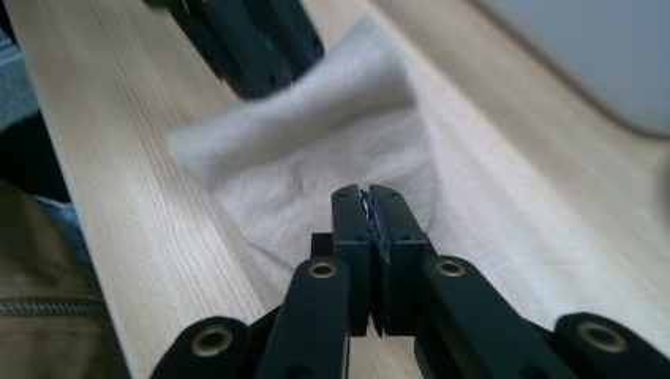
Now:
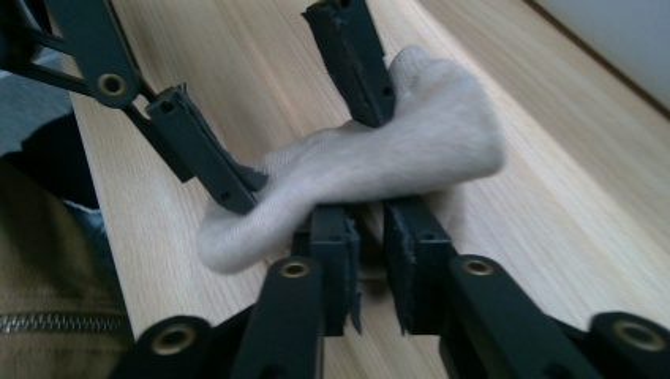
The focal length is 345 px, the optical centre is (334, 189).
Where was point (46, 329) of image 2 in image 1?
[25, 313]
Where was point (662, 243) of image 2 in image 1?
[572, 200]
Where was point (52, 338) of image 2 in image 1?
[31, 322]
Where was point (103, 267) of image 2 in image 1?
[78, 257]
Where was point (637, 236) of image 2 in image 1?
[552, 194]
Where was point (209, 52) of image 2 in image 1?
[170, 47]
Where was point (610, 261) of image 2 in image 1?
[529, 217]
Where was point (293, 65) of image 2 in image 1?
hidden
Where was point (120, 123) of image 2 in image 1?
[87, 117]
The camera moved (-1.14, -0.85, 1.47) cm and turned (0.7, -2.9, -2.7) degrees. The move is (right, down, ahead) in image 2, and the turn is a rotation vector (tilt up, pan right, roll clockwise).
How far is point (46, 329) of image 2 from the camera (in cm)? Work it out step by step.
Match in image 1: (25, 313)
Lens distortion: small
With the camera's turn undone = (25, 313) rotated by (-0.7, 2.9, 2.7) degrees = (49, 299)
Parallax in y = 299 - 329 = -30 px
Pixels from centre = 299 - 189 = 110 px
Depth = (focal length × move down - pixels from centre × move ahead) / parallax = (345 × (-0.85) - 110 × 1.47) / (-30) = (-293.25 - 161.7) / (-30) = -454.95 / (-30) = 15.2 cm
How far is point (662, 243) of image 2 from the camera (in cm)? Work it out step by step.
Match in image 1: (572, 200)
Lens distortion: small
With the camera's turn undone = (572, 200) rotated by (-0.7, 2.9, 2.7) degrees = (598, 217)
Parallax in x = 598 - 662 = -64 px
Pixels from centre = 598 - 334 = 264 px
Depth = (focal length × move right - pixels from centre × move ahead) / parallax = (345 × (-1.14) - 264 × 1.47) / (-64) = (-393.3 - 388.08) / (-64) = -781.38 / (-64) = 12.2 cm
